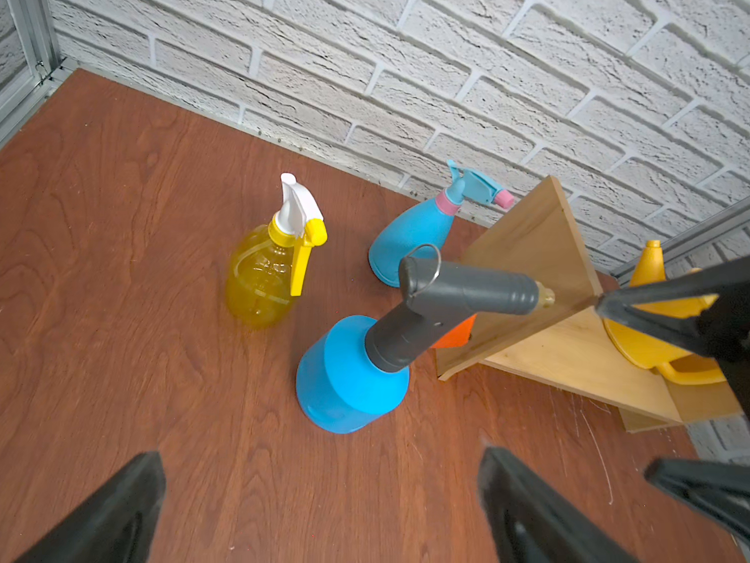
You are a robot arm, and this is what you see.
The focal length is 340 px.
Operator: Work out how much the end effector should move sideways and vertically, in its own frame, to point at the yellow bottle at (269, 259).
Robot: left: 5.4 centimetres, then down: 5.4 centimetres
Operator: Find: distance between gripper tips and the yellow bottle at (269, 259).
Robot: 25.1 centimetres
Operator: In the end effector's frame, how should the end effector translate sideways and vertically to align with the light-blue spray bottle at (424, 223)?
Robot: right: 12.7 centimetres, then down: 5.8 centimetres
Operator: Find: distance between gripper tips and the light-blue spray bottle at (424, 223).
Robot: 37.5 centimetres
